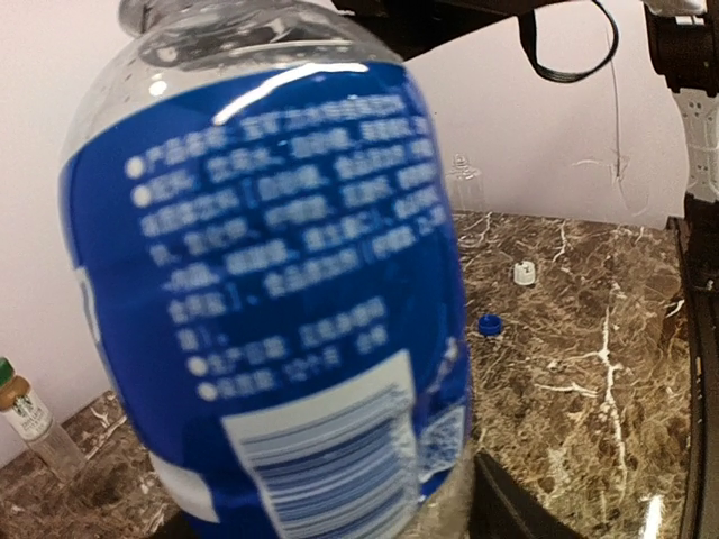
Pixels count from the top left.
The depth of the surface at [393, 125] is five centimetres.
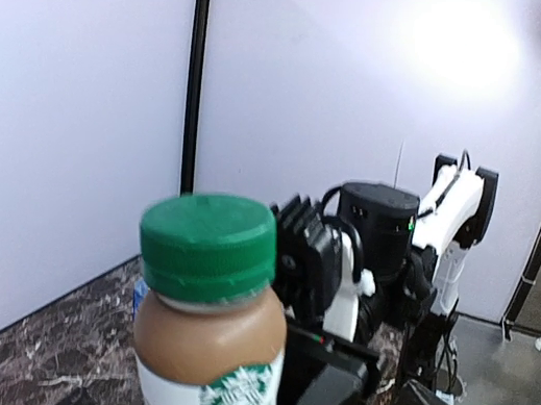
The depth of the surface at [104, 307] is sixty-nine centimetres.
